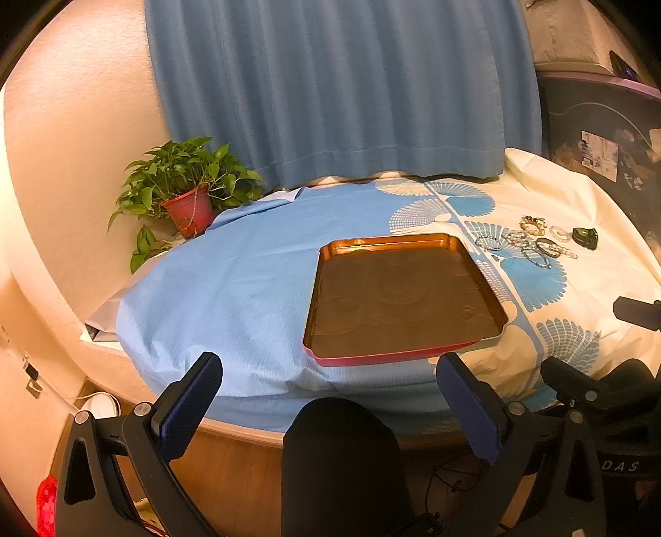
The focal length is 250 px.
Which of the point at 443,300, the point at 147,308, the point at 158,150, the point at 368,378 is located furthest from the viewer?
the point at 158,150

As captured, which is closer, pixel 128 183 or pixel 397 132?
pixel 128 183

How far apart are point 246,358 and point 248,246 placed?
0.315 metres

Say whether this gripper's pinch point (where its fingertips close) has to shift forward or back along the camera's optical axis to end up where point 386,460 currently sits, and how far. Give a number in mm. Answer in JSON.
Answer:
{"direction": "forward", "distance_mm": 69}

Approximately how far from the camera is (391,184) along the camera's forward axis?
0.731 meters

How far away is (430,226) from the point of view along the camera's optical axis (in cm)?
48.4

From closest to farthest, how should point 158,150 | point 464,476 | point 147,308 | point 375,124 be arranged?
point 147,308 → point 464,476 → point 158,150 → point 375,124

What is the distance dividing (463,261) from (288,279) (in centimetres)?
29.4

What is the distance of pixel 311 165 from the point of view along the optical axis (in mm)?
767

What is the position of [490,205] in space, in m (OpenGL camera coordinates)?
(0.408, 0.192, -0.531)

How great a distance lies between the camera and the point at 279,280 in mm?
422

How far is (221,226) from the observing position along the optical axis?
0.627 m

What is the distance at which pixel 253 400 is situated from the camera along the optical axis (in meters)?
0.293

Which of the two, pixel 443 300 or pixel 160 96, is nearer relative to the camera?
pixel 443 300

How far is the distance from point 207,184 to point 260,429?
612 mm

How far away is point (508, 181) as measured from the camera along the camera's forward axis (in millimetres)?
642

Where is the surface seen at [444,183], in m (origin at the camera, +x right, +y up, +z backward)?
(0.354, 0.301, -0.687)

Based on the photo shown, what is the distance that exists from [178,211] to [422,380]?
685 millimetres

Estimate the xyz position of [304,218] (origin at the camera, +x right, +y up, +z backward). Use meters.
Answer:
(-0.061, 0.155, -0.616)

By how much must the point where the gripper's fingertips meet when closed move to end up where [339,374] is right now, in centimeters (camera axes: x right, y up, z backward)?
(1.1, -6.9, -13.6)

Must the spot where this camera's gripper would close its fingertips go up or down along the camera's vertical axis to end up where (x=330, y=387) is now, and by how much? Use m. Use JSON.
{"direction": "down", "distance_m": 0.085}

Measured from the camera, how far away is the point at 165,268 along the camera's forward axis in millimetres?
448

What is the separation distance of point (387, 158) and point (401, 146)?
0.215 ft

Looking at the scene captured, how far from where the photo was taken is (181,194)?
59.1 centimetres

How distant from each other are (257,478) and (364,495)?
67.1cm

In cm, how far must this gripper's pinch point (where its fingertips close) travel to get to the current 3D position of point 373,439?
16.5
